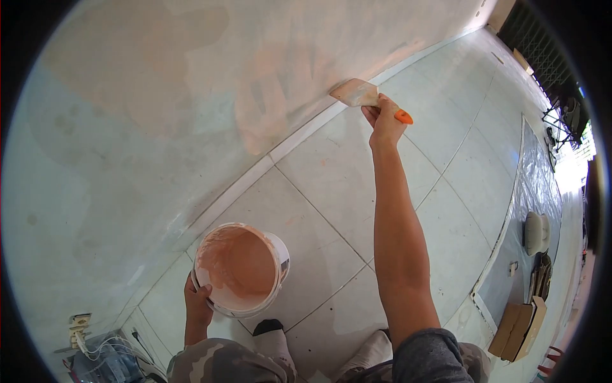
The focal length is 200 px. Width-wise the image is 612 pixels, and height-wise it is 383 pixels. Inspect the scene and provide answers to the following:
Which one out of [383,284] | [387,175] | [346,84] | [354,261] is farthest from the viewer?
[354,261]

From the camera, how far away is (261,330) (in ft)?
1.555

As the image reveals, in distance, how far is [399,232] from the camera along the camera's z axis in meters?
0.268

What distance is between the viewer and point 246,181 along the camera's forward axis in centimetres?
55.4

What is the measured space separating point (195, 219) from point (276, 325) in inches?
14.56

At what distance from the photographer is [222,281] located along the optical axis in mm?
429

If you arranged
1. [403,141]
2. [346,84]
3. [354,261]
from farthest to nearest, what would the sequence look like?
[403,141] > [354,261] > [346,84]

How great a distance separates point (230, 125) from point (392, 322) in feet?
1.332

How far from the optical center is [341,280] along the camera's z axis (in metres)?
0.510

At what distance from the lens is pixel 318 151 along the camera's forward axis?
0.588m

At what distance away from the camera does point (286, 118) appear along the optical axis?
0.420 metres

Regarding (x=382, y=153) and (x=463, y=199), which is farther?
(x=463, y=199)

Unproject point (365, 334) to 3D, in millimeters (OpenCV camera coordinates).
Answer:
(196, 394, 470)

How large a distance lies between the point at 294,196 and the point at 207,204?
0.242m

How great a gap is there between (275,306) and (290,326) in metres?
0.076

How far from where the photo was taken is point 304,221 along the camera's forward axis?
55.1 centimetres

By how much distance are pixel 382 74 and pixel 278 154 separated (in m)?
0.491

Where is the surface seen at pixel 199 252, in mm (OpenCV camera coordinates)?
(-210, 101, 359)

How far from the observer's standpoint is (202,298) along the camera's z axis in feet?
1.059

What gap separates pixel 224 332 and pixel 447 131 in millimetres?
1059

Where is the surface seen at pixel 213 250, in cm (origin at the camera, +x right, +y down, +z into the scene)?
(-20.3, 10.9, 41.9)

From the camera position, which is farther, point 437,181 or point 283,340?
point 437,181
